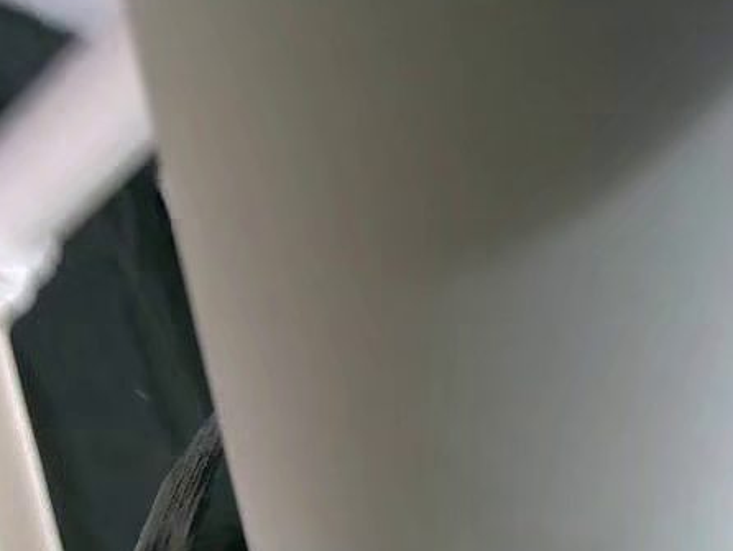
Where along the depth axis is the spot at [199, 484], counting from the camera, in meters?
0.069 m
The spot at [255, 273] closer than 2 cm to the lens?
No
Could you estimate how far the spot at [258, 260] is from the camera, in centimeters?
5.0 cm
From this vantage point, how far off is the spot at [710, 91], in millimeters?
41 mm
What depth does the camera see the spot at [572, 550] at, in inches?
2.1 in
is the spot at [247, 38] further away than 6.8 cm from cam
No
